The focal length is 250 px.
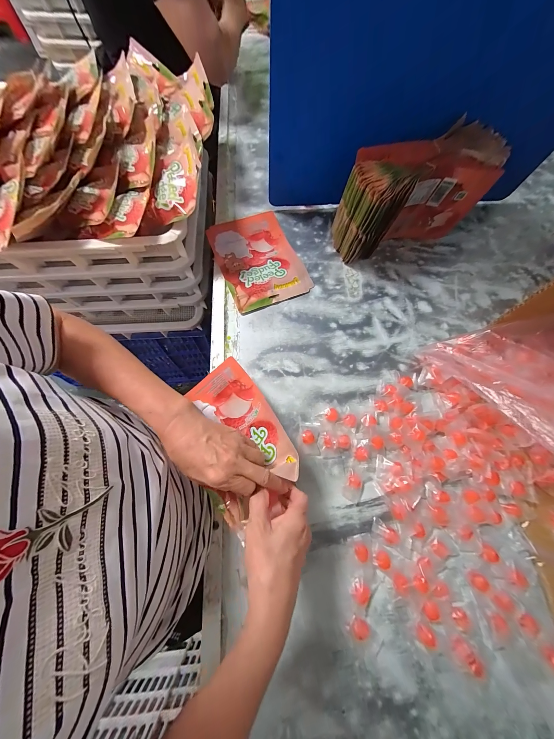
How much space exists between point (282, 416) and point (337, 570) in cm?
23.1

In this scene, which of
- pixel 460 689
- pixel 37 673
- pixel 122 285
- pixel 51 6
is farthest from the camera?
pixel 51 6

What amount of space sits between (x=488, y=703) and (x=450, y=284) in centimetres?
65.4

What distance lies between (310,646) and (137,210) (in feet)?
2.356

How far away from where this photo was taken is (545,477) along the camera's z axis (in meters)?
0.368

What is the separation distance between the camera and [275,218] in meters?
0.569

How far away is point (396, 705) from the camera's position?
30.6 centimetres

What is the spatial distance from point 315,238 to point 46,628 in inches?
26.27

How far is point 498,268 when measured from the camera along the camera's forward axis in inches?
22.01

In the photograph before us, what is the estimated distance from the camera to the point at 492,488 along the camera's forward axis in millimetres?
381

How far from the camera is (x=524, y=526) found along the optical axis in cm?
37.1

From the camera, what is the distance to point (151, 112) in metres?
0.515

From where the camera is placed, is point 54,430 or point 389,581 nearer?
point 54,430

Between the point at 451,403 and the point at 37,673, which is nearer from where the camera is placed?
the point at 37,673

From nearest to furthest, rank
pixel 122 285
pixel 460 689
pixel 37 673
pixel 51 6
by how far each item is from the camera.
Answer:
1. pixel 37 673
2. pixel 460 689
3. pixel 122 285
4. pixel 51 6

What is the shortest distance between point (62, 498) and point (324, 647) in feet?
1.223

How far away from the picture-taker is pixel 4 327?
224 mm

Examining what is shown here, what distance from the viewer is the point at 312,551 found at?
35.9 centimetres

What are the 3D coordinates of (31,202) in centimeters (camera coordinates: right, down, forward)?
(-43.7, -29.7, 43.7)

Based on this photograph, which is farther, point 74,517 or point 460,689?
point 460,689

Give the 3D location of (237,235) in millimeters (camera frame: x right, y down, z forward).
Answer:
(-89, -300, 549)

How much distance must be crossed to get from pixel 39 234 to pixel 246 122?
64.9 centimetres

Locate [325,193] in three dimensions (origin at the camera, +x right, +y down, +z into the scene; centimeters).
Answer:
(11.4, -41.2, 57.6)
